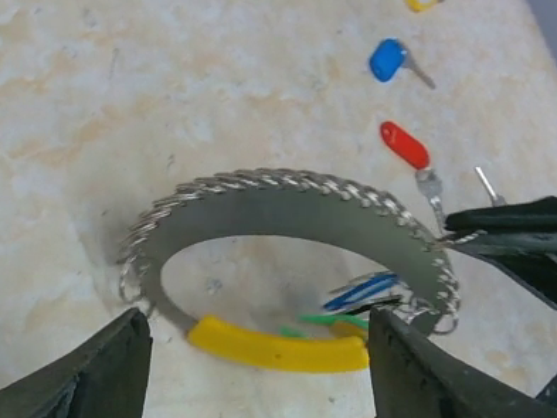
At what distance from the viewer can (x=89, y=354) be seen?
0.344 ft

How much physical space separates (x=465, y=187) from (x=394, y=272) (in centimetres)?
24.4

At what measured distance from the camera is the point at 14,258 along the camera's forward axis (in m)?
0.211

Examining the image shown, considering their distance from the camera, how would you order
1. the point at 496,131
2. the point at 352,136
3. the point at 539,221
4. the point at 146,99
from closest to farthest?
the point at 539,221, the point at 146,99, the point at 352,136, the point at 496,131

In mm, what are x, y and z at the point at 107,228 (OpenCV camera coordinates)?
(-76, 9, 241)

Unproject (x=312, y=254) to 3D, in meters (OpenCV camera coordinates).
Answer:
(0.019, 0.026, 0.316)

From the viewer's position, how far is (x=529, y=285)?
0.790 feet

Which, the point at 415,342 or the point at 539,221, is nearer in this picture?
the point at 415,342

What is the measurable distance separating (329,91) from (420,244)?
0.609ft

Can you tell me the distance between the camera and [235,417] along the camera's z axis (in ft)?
0.812

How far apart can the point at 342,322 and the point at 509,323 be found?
224 millimetres

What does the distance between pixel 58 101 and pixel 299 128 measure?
0.488 ft

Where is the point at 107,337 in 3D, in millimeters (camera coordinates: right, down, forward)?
(-37, 28, 116)

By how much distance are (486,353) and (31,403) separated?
368mm

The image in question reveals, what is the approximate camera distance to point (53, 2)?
266mm

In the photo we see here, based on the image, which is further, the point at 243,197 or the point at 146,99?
the point at 146,99

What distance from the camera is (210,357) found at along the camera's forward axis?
0.822 ft

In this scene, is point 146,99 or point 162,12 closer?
point 146,99

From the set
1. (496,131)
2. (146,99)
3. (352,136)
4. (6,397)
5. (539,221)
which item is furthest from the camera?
(496,131)

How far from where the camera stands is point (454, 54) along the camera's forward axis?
0.521 metres

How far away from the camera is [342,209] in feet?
0.718

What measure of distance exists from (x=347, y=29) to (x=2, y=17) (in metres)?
0.252

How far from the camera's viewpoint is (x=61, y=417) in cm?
8.0
